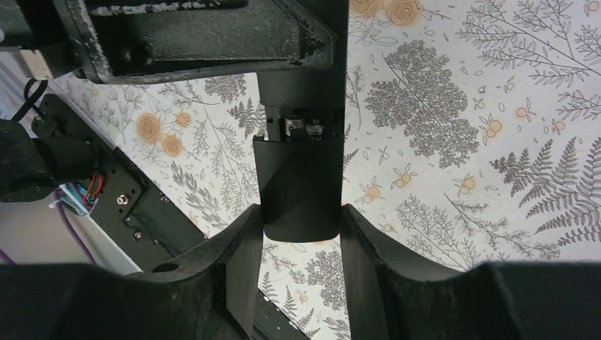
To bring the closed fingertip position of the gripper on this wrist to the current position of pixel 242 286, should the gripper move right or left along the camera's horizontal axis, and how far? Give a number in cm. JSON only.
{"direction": "left", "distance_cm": 1.7}

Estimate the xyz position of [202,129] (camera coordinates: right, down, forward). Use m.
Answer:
(-0.124, -0.053, 0.376)

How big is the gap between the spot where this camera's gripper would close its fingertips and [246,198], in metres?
0.238

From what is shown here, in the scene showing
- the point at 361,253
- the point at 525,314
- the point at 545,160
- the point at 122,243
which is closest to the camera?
the point at 525,314

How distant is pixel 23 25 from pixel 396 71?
28.2 centimetres

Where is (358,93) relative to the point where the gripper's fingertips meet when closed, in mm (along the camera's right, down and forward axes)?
(58, -102, 168)

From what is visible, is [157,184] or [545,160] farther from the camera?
[157,184]

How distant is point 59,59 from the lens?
0.097 m

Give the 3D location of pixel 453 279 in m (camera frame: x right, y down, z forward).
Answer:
(0.019, 0.014, 0.039)

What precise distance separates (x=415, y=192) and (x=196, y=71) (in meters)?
0.268

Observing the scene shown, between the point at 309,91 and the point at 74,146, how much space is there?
1.322 ft

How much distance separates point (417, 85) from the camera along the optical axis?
0.301 meters

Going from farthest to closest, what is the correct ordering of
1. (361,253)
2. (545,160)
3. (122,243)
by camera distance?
(122,243) > (545,160) > (361,253)

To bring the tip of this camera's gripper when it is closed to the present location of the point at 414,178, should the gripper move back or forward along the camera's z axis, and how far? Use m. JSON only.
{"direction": "forward", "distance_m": 0.169}

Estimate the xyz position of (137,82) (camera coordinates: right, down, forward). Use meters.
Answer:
(-0.059, -0.032, 0.108)

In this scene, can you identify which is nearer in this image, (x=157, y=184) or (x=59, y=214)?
(x=157, y=184)

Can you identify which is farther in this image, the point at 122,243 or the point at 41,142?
the point at 122,243

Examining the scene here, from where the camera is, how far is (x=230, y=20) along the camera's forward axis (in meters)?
0.106

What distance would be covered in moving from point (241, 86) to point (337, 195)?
10.01 inches

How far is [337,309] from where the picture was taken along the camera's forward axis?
14.58 inches

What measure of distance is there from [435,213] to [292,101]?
0.832 feet

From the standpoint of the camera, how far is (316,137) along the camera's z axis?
0.412ft

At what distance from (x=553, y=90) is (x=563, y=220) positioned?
12.3 centimetres

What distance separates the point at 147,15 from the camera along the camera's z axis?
0.105 m

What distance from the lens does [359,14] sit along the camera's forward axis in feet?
0.996

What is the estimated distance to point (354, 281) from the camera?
0.316 feet

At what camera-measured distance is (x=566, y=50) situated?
26.4 cm
